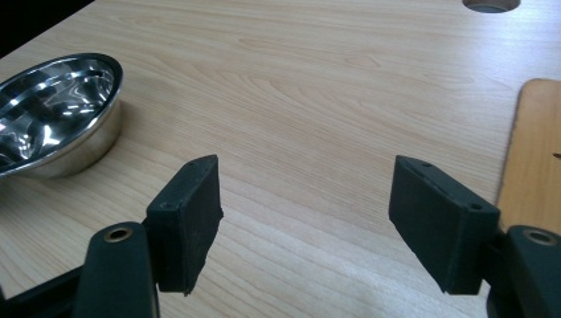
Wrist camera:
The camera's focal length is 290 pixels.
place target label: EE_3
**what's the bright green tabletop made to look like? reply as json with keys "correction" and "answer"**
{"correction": "the tabletop is light tan, not bright green", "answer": "wood grain"}

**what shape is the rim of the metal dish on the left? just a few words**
round, like a circle

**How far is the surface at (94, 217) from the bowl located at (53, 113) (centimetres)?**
It comes to 12.7 centimetres.

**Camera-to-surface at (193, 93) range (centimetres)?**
That's 27.4 centimetres.

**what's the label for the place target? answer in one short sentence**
the place target's label is EE_3.

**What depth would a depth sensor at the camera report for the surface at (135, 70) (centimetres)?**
The camera is 31.7 centimetres from the surface at (135, 70).

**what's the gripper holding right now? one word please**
nothing

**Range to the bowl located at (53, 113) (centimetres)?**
I'd estimate 26.3 centimetres.

